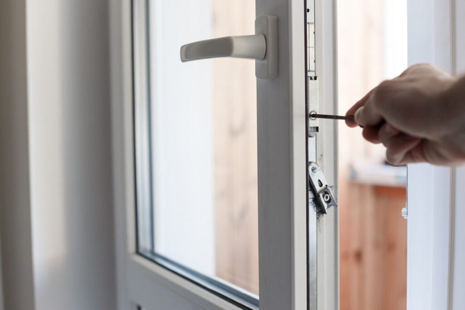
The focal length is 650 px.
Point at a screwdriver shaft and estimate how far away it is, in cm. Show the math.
Location: (330, 116)
Edge pixels: (309, 115), (354, 119)
Span in the image = √((354 - 309)² + (119 - 115)²) = 45 px
True span ≈ 4.8 cm
Depth = focal length × true span / span in the image = 650 × 4.8 / 45 = 69.3 cm
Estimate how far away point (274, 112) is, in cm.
71.2
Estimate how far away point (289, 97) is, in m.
0.69
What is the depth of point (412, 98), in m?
0.53
